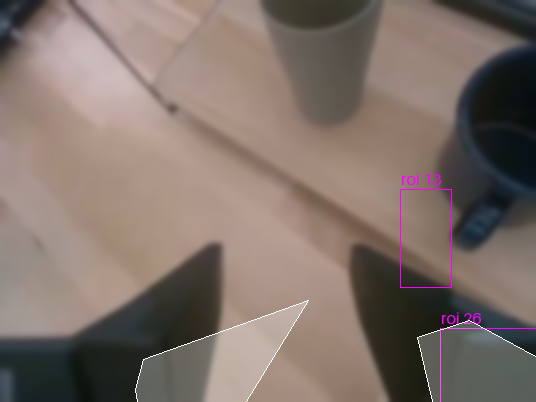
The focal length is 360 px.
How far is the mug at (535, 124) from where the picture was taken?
28.0 cm
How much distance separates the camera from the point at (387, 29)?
34.8 cm
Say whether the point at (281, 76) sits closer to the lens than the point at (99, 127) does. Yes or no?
yes
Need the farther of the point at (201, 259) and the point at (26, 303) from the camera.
the point at (26, 303)
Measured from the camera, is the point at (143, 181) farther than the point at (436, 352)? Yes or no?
yes
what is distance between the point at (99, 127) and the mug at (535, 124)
44.5 cm
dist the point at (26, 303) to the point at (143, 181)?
18.4 cm
